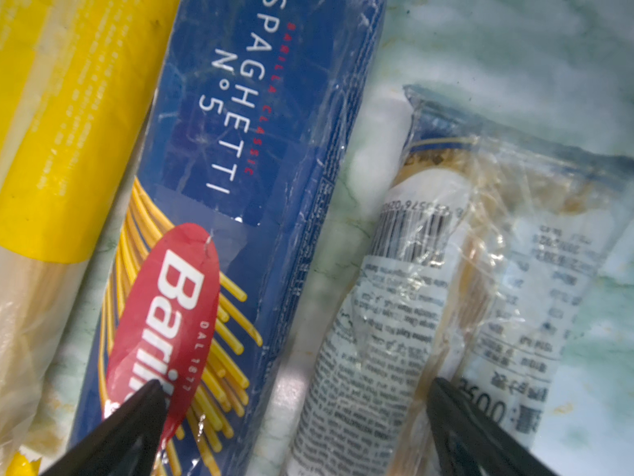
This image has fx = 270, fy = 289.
[request] Tell me whether the jaws would still fall short of the yellow-topped pack located at 23,169 once pushed 0.1m along their axis. Return a boolean.
[reply] False
[request] To get the tool pointing straight at the white label located at 453,274, which way do I go and by how much (m)? Just the number. Use signs: + is right and down.
[reply] 0.05, -0.04
[request] Does the ray from the fingers go within 0.04m of the dark blue Barilla pack located at 243,169? Return a boolean.
[reply] False
